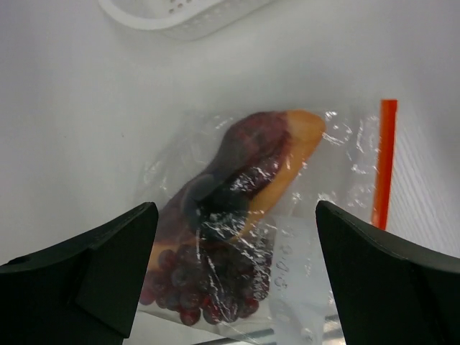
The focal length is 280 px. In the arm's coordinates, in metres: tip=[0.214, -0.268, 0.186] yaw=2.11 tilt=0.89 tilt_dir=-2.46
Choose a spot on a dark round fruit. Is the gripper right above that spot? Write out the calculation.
Dark round fruit: pixel (190, 298)
Spot straight below the gripper: (258, 194)
Gap right in the image ≈ -0.065 m
Gap up in the image ≈ -0.101 m
Image right, in the arm's axes = (cos(yaw), sin(yaw)) = (cos(2.11), sin(2.11)) = (-0.513, 0.858)
Image up, in the arm's axes = (-sin(yaw), cos(yaw)) = (-0.858, -0.513)
Move = gap right · image right + gap up · image up = -0.065 · (-0.513, 0.858) + (-0.101) · (-0.858, -0.513) = (0.120, -0.004) m
Goal = tip + move = (0.214, -0.268) + (0.120, -0.004) = (0.334, -0.272) m
Length of the move = √(0.120² + (-0.004)²) = 0.120 m
Lined up (within 0.02 m)? 0.120 ≥ 0.02, so no
